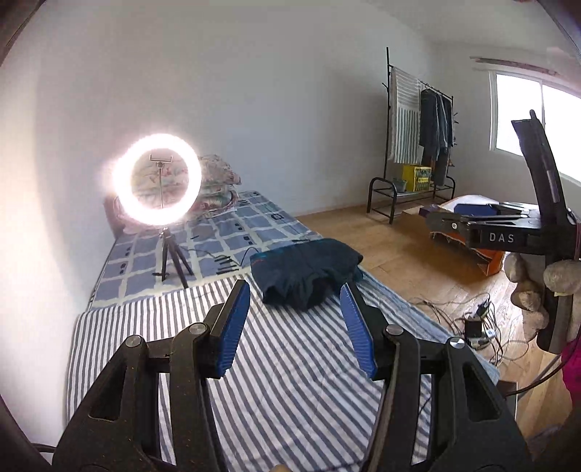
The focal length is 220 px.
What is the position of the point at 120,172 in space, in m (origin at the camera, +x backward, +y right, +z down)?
(-0.468, -0.460, -0.169)

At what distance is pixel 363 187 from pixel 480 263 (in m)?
1.489

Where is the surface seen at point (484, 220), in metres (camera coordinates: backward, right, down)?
(-0.136, 0.161, -0.012)

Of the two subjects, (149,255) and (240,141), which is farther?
(240,141)

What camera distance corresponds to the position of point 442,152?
7.148ft

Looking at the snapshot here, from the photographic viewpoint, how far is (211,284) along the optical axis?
2.254 feet

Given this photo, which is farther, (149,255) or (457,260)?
(457,260)

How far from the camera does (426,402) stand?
0.304 meters

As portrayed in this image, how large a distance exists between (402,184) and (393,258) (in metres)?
1.122

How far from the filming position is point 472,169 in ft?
8.262

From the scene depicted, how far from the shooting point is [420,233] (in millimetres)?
1892

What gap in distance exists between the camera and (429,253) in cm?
155.7

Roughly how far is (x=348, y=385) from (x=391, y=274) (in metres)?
1.059

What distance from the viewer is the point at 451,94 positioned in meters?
2.366

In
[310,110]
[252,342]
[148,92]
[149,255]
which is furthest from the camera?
[310,110]

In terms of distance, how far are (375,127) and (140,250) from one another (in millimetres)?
2418

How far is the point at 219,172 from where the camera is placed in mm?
1152
